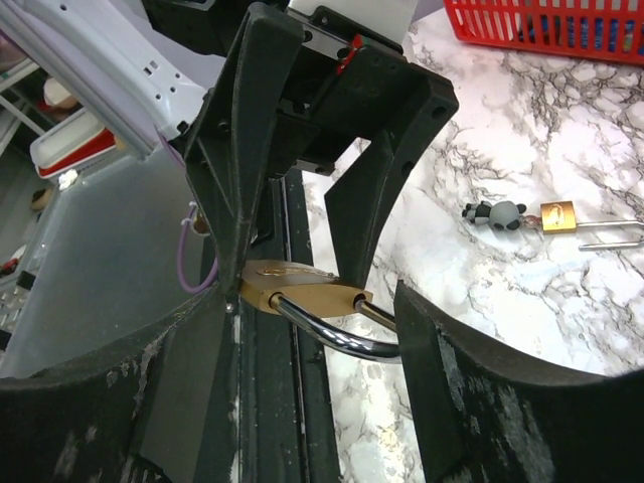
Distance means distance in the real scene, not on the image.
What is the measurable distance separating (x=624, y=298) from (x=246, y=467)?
1.148ft

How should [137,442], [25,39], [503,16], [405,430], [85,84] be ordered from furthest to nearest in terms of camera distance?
[85,84], [25,39], [503,16], [405,430], [137,442]

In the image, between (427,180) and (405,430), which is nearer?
(405,430)

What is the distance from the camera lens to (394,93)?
0.199 meters

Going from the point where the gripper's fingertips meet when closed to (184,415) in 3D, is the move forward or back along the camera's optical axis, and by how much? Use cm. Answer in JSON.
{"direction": "back", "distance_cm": 4.5}

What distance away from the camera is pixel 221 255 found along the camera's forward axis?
19.5cm

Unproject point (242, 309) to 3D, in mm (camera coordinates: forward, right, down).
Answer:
(463, -97, 77)

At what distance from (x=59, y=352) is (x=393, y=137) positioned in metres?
0.590

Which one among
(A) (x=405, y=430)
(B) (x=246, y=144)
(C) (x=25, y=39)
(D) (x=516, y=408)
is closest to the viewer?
(D) (x=516, y=408)

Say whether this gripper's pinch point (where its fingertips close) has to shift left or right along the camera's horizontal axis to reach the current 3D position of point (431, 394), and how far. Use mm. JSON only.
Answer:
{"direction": "right", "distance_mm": 33}

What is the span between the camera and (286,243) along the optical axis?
500 millimetres

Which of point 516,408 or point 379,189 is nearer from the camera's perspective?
point 516,408

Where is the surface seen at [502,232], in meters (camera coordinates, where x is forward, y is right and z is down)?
(0.380, 0.172, -0.010)

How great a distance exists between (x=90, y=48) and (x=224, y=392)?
37.8 cm

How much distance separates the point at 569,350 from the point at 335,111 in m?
0.257

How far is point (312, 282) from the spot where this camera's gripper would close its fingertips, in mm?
40

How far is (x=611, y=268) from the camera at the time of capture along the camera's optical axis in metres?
0.321

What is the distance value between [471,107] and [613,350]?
32.5cm

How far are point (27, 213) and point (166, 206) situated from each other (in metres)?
2.508

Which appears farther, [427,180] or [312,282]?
[427,180]

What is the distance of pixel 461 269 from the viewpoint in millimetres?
378

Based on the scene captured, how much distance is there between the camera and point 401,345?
0.444 ft

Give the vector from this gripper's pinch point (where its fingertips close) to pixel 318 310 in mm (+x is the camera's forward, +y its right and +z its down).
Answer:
(41, 3, 12)

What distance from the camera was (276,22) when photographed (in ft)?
0.483

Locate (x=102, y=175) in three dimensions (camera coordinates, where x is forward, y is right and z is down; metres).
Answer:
(0.846, -0.481, -0.147)

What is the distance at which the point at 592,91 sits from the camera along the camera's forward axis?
42.9 cm

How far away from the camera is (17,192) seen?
2533 millimetres
